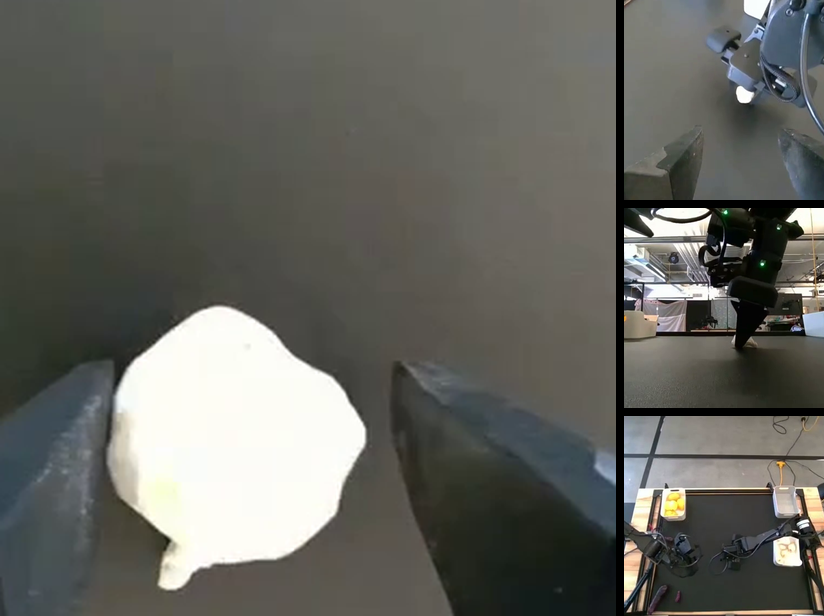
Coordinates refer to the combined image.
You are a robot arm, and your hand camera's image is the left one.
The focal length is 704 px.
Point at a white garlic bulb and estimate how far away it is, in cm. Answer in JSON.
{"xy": [236, 433], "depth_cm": 9.6}
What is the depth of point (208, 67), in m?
0.112
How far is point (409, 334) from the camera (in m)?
0.117
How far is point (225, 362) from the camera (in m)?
0.099
